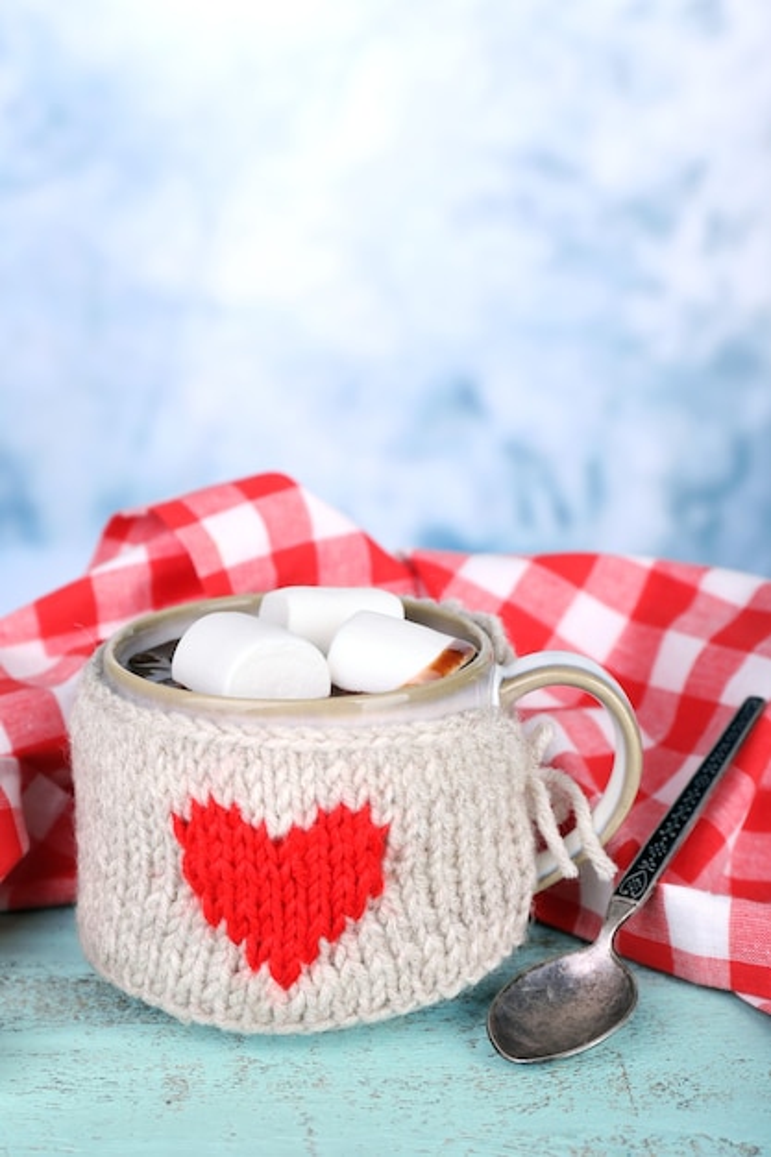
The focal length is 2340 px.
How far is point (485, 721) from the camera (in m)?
0.527
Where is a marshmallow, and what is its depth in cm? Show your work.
Position in the image: (248, 660)
Edges: (176, 647), (328, 673)
Size in the image = sqrt((328 - 176)^2 + (673 - 647)^2) = 154 px
True size ≈ 3.5 cm
Distance from the camera = focal length * true size / size in the image = 2340 * 3.5 / 154 = 53.2 cm
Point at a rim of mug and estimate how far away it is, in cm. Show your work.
Position in the image: (283, 708)
Edges: (102, 664), (494, 664)
Size in the image = 494 - 102 = 392 px
True size ≈ 8.8 cm
Distance from the camera = focal length * true size / size in the image = 2340 * 8.8 / 392 = 52.5 cm
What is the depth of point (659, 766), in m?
0.640
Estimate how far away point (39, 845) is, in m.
0.609
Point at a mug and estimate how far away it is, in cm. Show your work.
Position in the image: (320, 828)
Edges: (82, 862), (636, 790)
Size in the image = sqrt((636 - 82)^2 + (862 - 790)^2) = 559 px
True size ≈ 12.3 cm
Distance from the camera = focal length * true size / size in the image = 2340 * 12.3 / 559 = 51.5 cm
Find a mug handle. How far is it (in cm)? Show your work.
Position in the image: (624, 730)
Edges: (561, 651), (607, 841)
Size in the image = sqrt((607 - 561)^2 + (841 - 651)^2) = 195 px
True size ≈ 4.5 cm
Distance from the camera = focal length * true size / size in the image = 2340 * 4.5 / 195 = 54.0 cm
